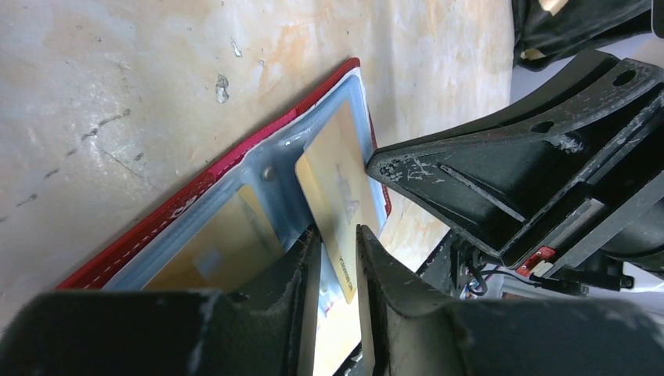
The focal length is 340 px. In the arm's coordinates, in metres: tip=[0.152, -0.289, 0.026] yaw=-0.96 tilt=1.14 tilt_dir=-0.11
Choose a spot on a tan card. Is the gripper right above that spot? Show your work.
Tan card: pixel (337, 184)
Spot straight below the gripper: (334, 231)
Offset right in the picture ≈ 0.002 m
Offset up in the picture ≈ 0.020 m
Picture right, in the arm's axes = (cos(yaw), sin(yaw)) = (cos(-0.96), sin(-0.96)) = (0.574, -0.819)
Picture up, in the arm's axes = (-sin(yaw), cos(yaw)) = (0.819, 0.574)
Move = offset right × picture right + offset up × picture up = 0.002 × (0.574, -0.819) + 0.020 × (0.819, 0.574) = (0.018, 0.010) m
Goal = tip + move = (0.152, -0.289) + (0.018, 0.010) = (0.170, -0.279) m
Distance to move = √(0.018² + 0.010²) = 0.021 m
Lined up (within 0.02 m)? 0.021 ≥ 0.02, so no
